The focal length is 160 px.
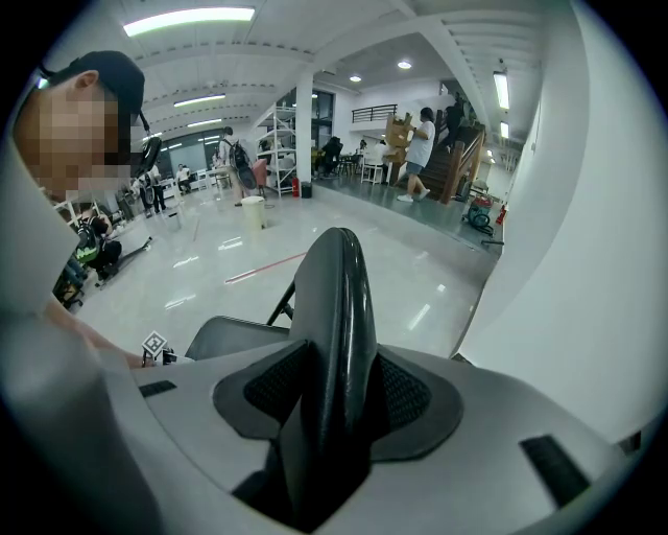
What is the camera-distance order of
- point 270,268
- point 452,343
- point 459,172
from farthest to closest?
point 459,172
point 270,268
point 452,343

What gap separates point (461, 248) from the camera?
1372 millimetres

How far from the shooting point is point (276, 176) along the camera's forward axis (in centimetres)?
342.6

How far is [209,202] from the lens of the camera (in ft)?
10.774

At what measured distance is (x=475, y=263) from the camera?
1.296 metres

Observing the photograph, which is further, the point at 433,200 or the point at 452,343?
the point at 433,200

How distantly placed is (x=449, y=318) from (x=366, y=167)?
3933 millimetres

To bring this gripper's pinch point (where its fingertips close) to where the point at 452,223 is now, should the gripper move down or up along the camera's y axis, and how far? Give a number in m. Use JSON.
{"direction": "up", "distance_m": 0.628}

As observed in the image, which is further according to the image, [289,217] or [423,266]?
[289,217]

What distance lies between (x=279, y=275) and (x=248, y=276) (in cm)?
26.7

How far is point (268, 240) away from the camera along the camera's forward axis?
1.727 m

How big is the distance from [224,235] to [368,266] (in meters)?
1.847

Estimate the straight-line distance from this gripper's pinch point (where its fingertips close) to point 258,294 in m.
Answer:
1.158

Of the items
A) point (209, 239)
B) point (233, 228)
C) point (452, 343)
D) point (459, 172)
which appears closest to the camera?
point (452, 343)

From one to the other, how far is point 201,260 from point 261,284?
87.1cm

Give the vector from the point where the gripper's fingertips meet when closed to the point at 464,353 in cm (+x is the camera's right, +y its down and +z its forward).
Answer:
(73.2, 44.6, 57.1)

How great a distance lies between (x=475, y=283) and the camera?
1.275 metres

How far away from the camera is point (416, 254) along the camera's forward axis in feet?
5.397

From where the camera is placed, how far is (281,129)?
263.7cm

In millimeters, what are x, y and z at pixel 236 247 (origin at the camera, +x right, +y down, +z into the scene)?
(-1126, -206, 1601)

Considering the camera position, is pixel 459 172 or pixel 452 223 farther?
pixel 459 172

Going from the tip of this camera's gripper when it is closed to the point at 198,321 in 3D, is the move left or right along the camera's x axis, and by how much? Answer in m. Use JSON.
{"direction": "left", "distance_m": 0.936}

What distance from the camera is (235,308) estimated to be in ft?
3.196

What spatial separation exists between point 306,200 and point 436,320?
10.197 feet

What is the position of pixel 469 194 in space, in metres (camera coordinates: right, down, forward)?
(3.639, -1.938, 3.375)

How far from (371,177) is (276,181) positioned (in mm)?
2407

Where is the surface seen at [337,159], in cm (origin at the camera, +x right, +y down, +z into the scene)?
(3.3, -314.6, 418.2)
